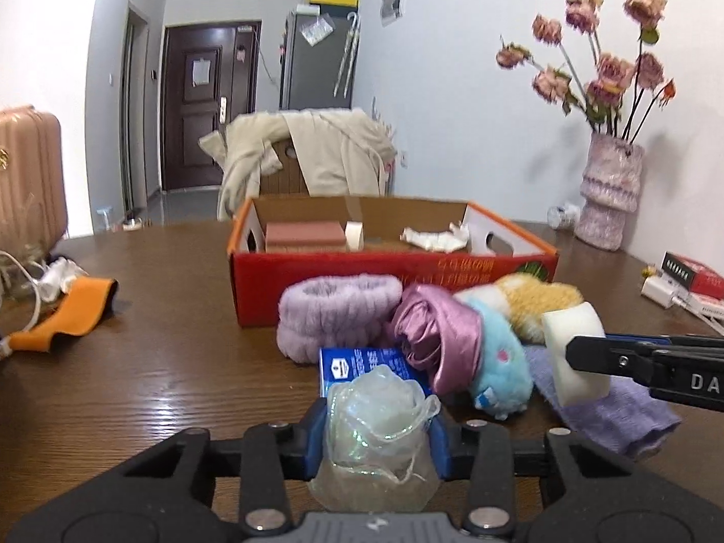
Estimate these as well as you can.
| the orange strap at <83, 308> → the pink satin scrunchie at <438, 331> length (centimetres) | 33.3 |
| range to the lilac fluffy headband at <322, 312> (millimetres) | 263 |
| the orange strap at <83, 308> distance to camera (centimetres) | 29.3 |
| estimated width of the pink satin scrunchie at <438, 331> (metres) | 0.060 |
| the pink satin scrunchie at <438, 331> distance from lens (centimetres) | 21.7 |
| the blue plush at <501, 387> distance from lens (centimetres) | 22.3 |
